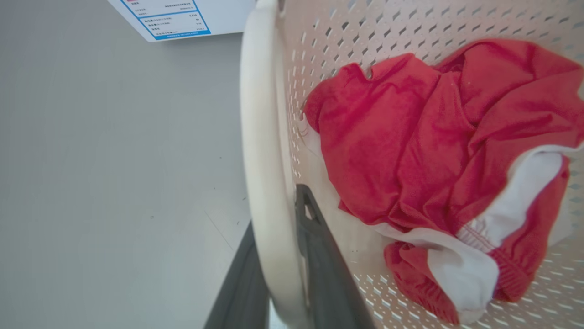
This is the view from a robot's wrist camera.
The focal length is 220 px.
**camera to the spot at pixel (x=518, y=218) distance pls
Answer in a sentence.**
Seen from the camera, the spot at pixel (x=518, y=218) lies at a depth of 13.4 centimetres.

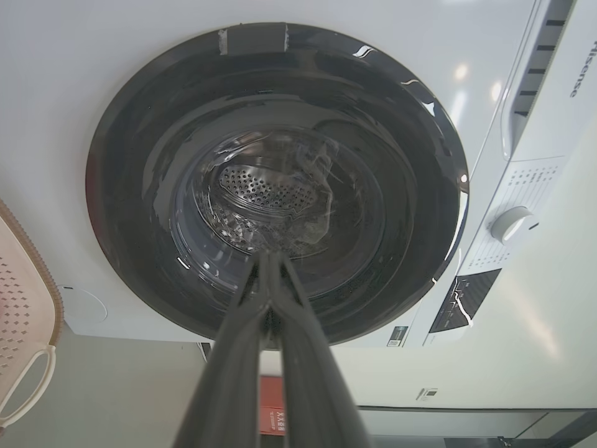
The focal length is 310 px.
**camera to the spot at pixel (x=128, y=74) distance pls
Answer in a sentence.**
Seen from the camera, the spot at pixel (x=128, y=74) lies at a depth of 31.0 centimetres.

